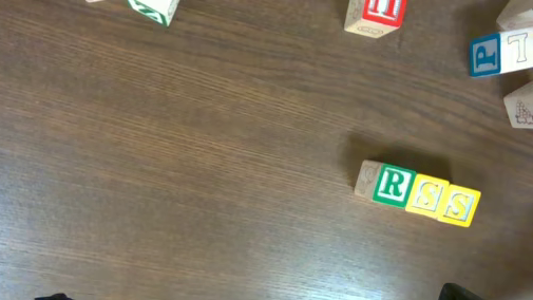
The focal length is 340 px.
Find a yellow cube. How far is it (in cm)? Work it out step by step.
Position in the image: (462, 197)
Edge pixels: (454, 224), (464, 188)
Size in pixels = √((464 − 454)² + (224 − 188)²) = 37 px
True size ≈ 2.9 cm
Depth = focal length × true size / size in pixels = 340 × 2.9 / 37 = 26.6 cm
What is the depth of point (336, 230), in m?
0.29
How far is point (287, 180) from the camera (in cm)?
28.0
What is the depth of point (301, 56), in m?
0.26
